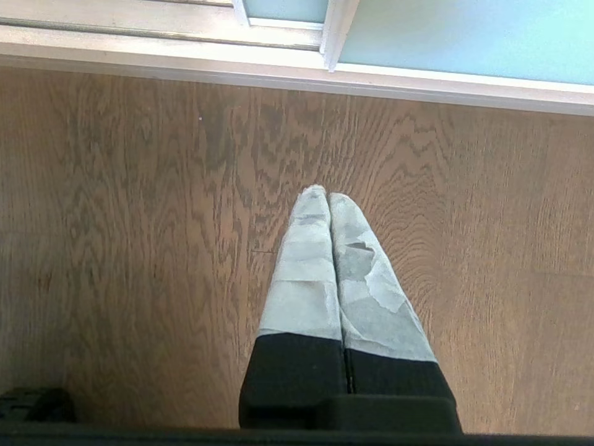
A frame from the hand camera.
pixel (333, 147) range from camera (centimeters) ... 54.8
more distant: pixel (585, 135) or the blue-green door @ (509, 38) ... pixel (585, 135)
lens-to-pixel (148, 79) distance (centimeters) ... 53.0
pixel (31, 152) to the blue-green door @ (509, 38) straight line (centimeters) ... 58.4
